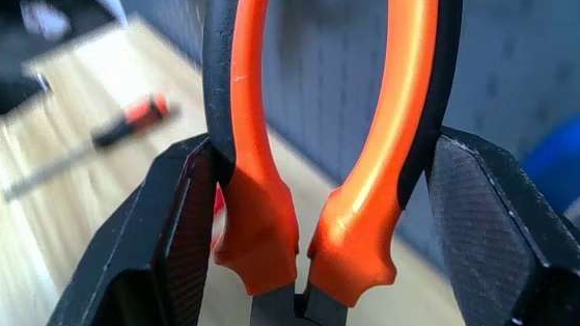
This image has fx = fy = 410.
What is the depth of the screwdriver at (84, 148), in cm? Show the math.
Real size ~ 19.2 cm
Opposite edges: (5, 194), (166, 102)
Apparent size = sqrt((166 - 5)**2 + (194 - 102)**2) = 185 px
Distance = focal length * real size / apparent size = 410 * 19.2 / 185 = 42.6 cm
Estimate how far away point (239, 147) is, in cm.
8.8
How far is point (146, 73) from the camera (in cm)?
53.4
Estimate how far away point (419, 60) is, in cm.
8.2
